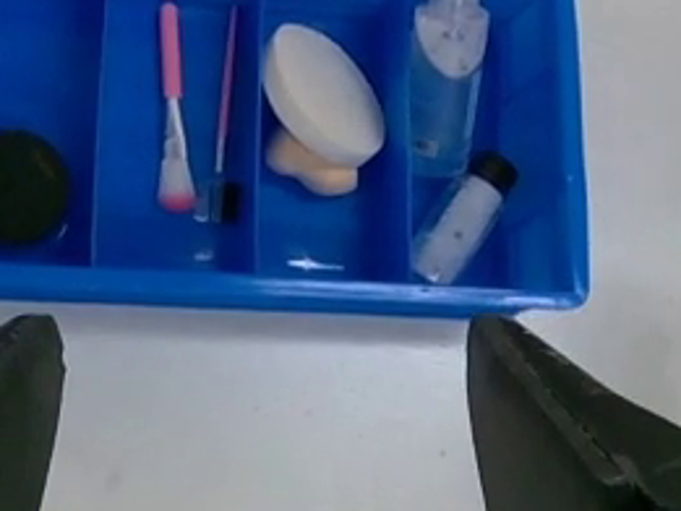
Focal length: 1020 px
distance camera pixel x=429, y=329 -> About 60.3 centimetres.
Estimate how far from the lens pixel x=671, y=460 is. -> About 9.0 centimetres.
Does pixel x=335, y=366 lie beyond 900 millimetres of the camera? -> Nope.
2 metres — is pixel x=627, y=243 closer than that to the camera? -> Yep.
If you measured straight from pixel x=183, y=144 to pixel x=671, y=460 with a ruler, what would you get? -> About 50.4 centimetres.
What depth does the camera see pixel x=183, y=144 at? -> About 57.4 centimetres.
